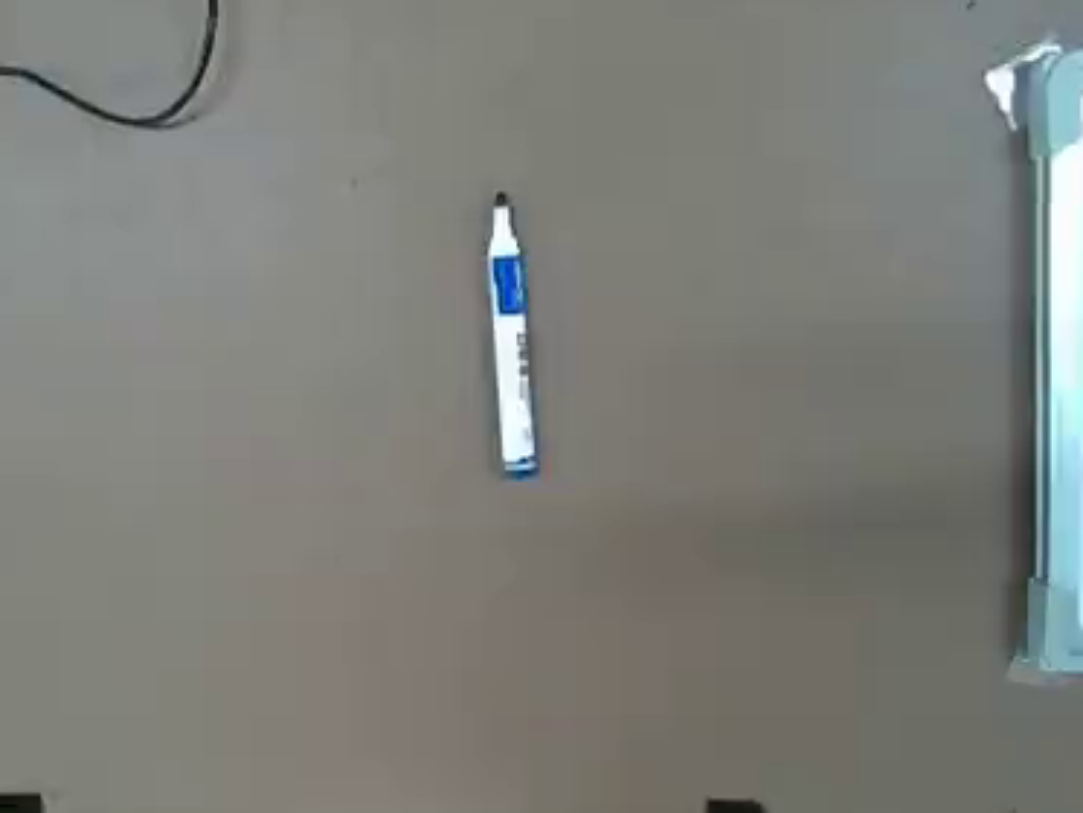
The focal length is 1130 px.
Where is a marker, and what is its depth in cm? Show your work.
Pixel: (503, 248)
Opposite edges: (502, 195), (519, 476)
Apparent size = √((519 − 502)² + (476 − 195)²) = 282 px
Actual size ≈ 13.5 cm
Distance from the camera = focal length × actual size ÷ apparent size = 1130 × 13.5 ÷ 282 = 54.1 cm
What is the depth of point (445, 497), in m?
0.566
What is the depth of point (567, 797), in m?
0.587
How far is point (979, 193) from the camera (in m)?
0.531
